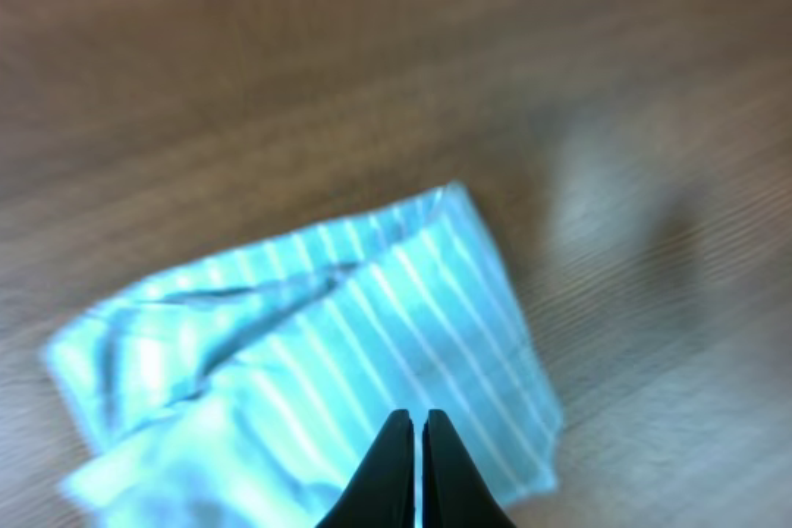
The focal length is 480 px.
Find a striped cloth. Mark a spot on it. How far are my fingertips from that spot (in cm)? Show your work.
Where the fingertips would meet: pixel (419, 434), depth ≈ 9.5 cm
Striped cloth: pixel (235, 373), depth ≈ 16.8 cm
Forward = object depth - fingertip depth = 16.8 - 9.5 = 7.3 cm
Right of the fingertips ≈ -6.6 cm
Down from the fingertips ≈ 0.5 cm
Distance = sqrt(forward^2 + right^2 + down^2) = sqrt(7.3^2 + (-6.6)^2 + 0.5^2) = 9.9 cm
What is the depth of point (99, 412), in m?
0.159
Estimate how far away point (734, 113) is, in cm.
24.0
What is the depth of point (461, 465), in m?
0.070
